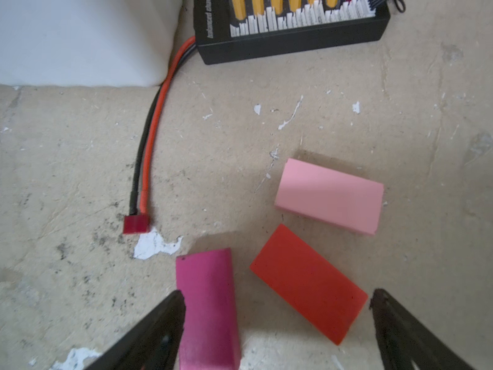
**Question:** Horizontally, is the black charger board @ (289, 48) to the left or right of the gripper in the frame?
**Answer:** right

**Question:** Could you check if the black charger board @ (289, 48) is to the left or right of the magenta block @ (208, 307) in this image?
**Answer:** right

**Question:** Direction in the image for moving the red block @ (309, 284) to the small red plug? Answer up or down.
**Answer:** up

